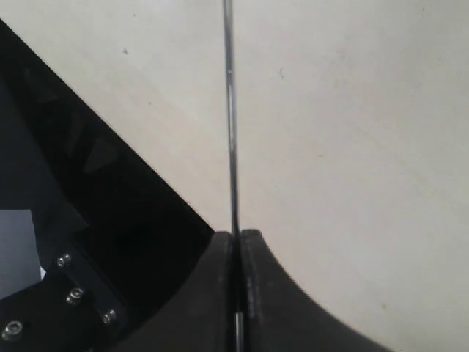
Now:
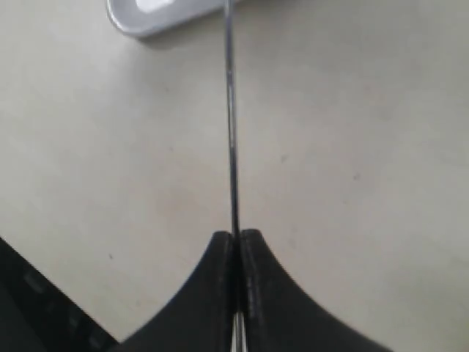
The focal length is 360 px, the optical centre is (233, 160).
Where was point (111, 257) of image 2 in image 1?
[132, 52]
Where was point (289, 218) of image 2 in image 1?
[351, 23]
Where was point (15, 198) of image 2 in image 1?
out of view
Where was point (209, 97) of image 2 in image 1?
out of view
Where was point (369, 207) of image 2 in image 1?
[456, 16]
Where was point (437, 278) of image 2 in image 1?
out of view
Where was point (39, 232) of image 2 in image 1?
[55, 17]
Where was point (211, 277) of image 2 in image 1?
on the gripper
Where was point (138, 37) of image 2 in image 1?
out of view
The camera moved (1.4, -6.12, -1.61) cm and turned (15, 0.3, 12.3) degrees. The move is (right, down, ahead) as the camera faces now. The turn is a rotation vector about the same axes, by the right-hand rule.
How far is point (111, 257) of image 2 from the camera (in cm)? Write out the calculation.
In image 1: (132, 52)
Lens distortion: small
With the camera's turn undone = (132, 52) rotated by (-15, -0.3, -12.3) degrees = (123, 172)
Parallax in y = 172 - 257 = -85 px
Pixels from centre = 172 - 160 = 12 px
Depth = (focal length * move down - pixels from centre * move ahead) / parallax = (360 * (-6.12) - 12 * (-1.61)) / (-85) = (-2203.2 - (-19.32)) / (-85) = -2183.88 / (-85) = 25.7 cm
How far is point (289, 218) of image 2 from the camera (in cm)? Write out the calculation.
In image 1: (351, 23)
Lens distortion: small
With the camera's turn undone = (351, 23) rotated by (-15, -0.3, -12.3) degrees = (321, 103)
Parallax in y = 103 - 218 = -115 px
Pixels from centre = 103 - 160 = -57 px
Depth = (focal length * move down - pixels from centre * move ahead) / parallax = (360 * (-6.12) - (-57) * (-1.61)) / (-115) = (-2203.2 - 91.77) / (-115) = -2294.97 / (-115) = 20.0 cm
